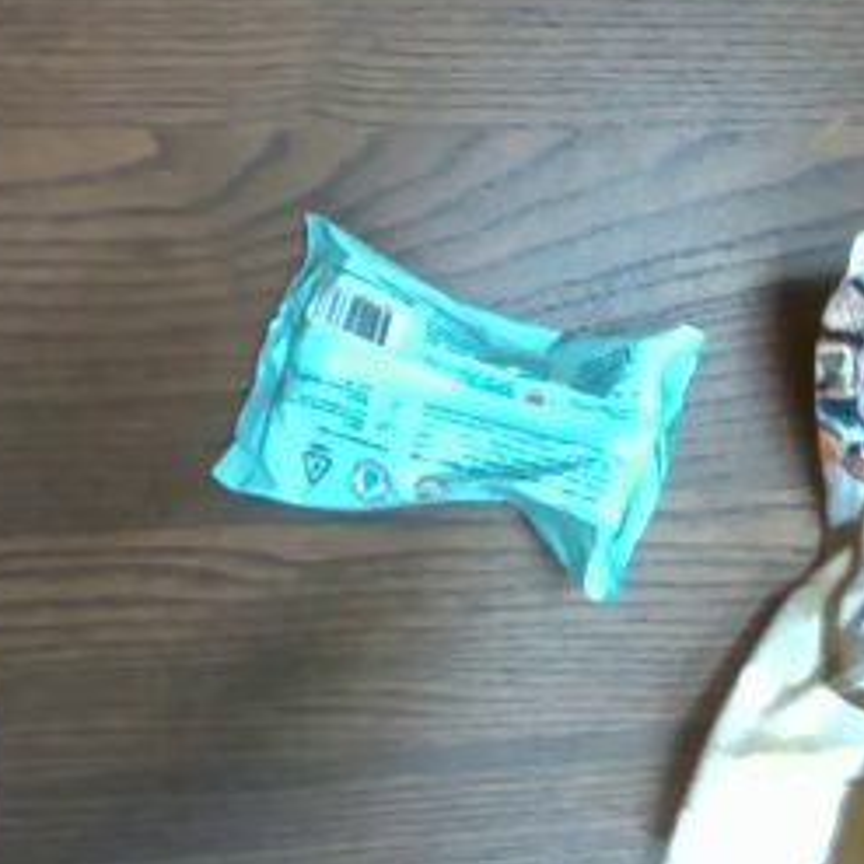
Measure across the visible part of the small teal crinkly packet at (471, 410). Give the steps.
Physical span ≈ 12.6 cm
Edge pixels: (263, 347), (664, 469)
Span in the image = √((664 - 263)² + (469 - 347)²) = 419 px
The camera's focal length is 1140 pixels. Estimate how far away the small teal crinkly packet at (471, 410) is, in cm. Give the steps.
Distance = focal length × physical span / span in the image = 1140 × 12.6 / 419 = 34.3 cm
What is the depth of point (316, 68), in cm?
36.1
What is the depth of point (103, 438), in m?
0.342
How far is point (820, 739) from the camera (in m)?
0.368
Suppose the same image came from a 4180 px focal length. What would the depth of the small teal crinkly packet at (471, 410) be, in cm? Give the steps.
Distance = focal length × physical span / span in the image = 4180 × 12.6 / 419 = 125.7 cm
